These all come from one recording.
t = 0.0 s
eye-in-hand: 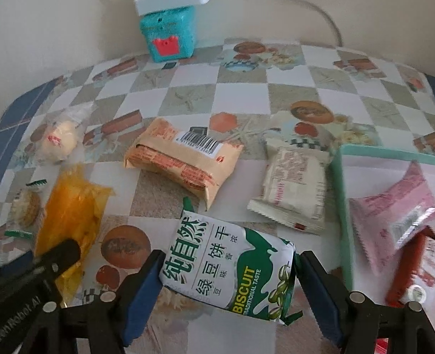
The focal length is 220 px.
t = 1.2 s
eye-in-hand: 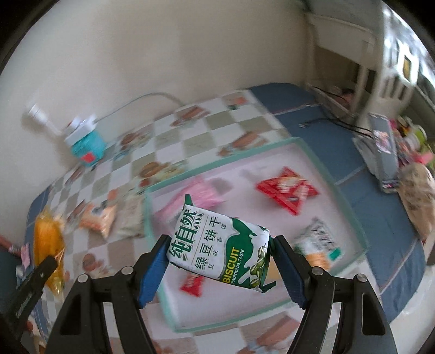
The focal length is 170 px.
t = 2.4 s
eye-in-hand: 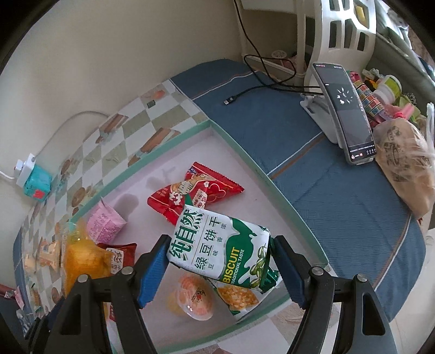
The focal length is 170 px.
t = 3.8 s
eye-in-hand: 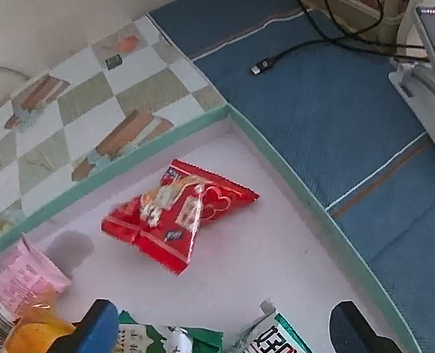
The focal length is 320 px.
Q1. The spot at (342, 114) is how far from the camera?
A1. Approximately 27.0 centimetres.

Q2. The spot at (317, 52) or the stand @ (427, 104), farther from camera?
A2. The spot at (317, 52).

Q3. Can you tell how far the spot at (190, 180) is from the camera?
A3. Approximately 20.3 centimetres.

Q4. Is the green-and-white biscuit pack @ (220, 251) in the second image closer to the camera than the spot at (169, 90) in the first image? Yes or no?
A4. Yes.

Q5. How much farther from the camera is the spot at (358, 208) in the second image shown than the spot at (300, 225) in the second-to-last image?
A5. 7.1 centimetres.

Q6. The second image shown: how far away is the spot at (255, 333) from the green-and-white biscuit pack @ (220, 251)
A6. Approximately 17.5 centimetres.

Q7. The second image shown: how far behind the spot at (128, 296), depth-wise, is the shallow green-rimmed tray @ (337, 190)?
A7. Approximately 16.5 centimetres.

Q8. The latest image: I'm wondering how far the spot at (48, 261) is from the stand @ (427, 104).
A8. Approximately 35.4 centimetres.

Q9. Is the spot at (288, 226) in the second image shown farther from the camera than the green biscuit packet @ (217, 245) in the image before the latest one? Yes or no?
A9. Yes.

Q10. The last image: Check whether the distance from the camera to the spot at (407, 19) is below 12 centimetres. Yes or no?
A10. No.

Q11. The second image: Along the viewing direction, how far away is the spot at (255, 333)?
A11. Approximately 16.1 centimetres.

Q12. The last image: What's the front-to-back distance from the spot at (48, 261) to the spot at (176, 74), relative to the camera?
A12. Approximately 12.0 centimetres.

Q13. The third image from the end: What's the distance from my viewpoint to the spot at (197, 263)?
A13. Approximately 9.1 centimetres.

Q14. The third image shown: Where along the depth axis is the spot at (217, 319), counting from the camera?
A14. Approximately 14.2 centimetres.

